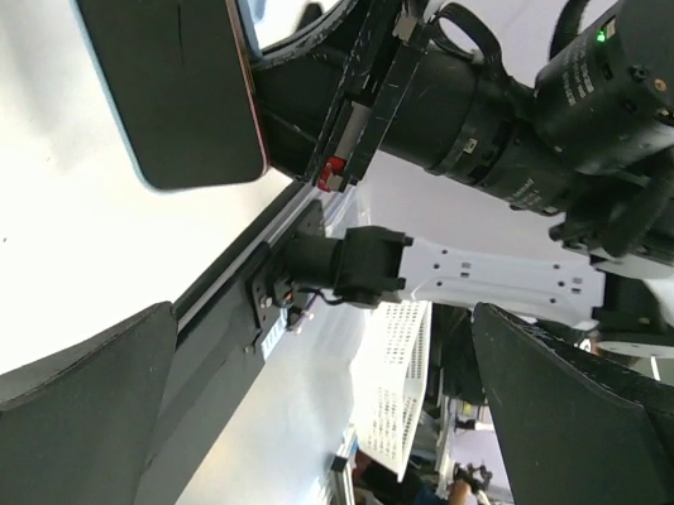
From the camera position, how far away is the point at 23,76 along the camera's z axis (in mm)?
263

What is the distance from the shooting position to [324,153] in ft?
0.775

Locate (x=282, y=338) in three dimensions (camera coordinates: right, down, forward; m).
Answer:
(-0.068, 0.109, 0.623)

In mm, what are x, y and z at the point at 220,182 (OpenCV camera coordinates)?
(-60, -36, 256)

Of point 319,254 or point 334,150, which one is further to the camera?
point 319,254

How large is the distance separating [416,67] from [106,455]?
0.580ft

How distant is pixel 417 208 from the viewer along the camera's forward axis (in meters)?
0.872

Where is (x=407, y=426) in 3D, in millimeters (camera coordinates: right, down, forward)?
(152, 374, 1065)

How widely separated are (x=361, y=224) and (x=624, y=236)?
25.31 inches

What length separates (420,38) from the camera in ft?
0.645

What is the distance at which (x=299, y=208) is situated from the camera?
0.617 meters

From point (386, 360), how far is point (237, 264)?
470 mm

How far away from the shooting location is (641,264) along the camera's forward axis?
0.859ft

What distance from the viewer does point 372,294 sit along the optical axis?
0.538 meters

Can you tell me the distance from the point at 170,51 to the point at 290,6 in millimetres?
360

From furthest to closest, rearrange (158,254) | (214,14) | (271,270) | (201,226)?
1. (271,270)
2. (201,226)
3. (158,254)
4. (214,14)

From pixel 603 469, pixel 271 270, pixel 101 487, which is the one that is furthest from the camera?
pixel 271 270

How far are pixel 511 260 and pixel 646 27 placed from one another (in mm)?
358

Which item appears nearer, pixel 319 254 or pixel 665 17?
pixel 665 17

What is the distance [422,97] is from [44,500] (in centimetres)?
20.0

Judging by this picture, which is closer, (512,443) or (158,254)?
(512,443)

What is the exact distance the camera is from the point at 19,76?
0.261 metres

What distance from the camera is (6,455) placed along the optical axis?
0.231 ft
